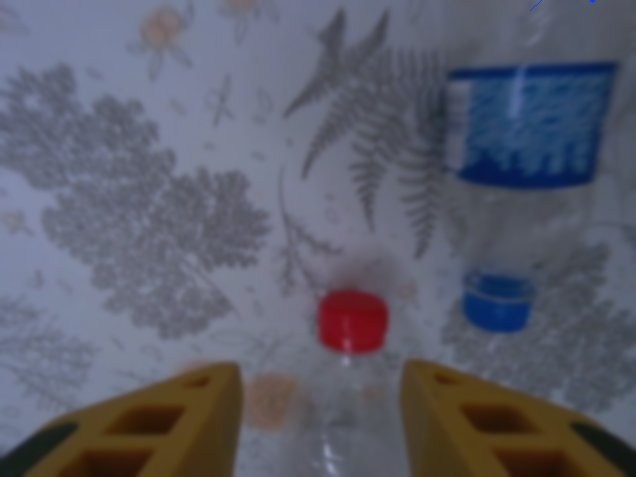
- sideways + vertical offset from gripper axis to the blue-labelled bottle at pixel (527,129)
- 70mm to the right; 47mm up
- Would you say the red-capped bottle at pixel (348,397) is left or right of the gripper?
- Right
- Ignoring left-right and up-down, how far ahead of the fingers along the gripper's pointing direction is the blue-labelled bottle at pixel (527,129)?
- 65mm
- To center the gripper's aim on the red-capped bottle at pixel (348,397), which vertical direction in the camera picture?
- Down
